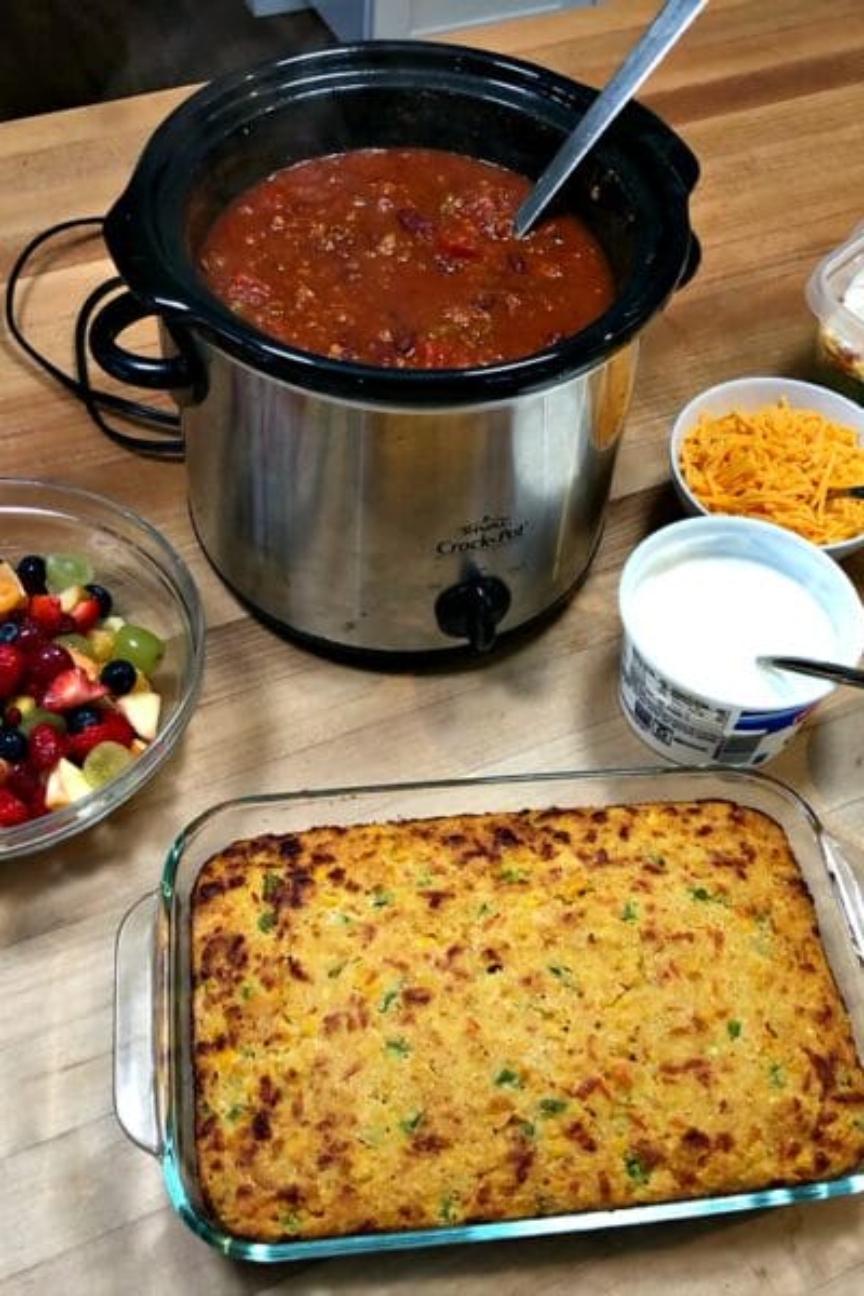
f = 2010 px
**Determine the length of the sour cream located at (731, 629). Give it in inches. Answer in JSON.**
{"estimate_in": 4.7}

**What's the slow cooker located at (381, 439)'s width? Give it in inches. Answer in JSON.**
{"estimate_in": 13.1}

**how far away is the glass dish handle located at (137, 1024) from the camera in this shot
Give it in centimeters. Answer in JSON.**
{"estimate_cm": 102.0}

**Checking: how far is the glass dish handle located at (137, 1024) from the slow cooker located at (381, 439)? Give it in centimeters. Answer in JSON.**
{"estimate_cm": 32.3}

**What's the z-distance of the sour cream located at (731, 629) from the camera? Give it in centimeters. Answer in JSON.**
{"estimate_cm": 112.7}

